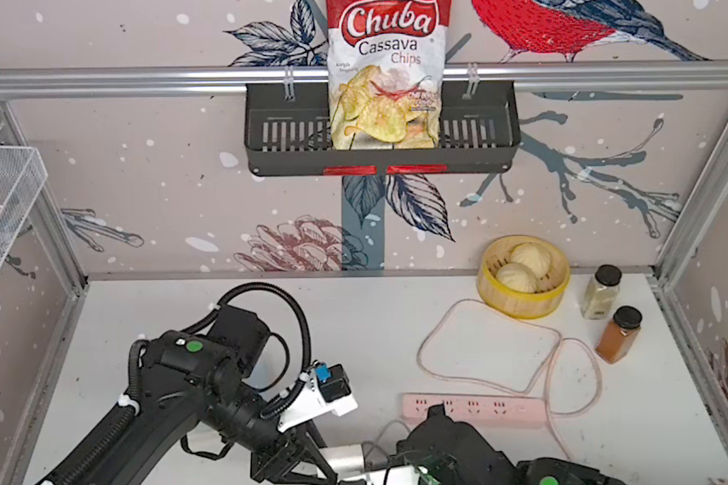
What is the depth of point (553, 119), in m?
1.06
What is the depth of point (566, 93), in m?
1.02
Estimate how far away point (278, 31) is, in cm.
93.0
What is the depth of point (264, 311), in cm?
73.3
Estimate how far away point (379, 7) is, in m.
0.87
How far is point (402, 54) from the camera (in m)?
0.86
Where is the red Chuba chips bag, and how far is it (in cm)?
(386, 27), 86.2 cm
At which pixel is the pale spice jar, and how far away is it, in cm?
(598, 301), 111.8 cm
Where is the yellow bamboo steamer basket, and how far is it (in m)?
(524, 277), 1.128 m
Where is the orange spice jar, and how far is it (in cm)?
(615, 342), 105.5 cm
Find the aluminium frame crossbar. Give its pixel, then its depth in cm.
(587, 79), 93.8 cm
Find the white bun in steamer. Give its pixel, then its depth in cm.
(528, 263), 117.3 cm
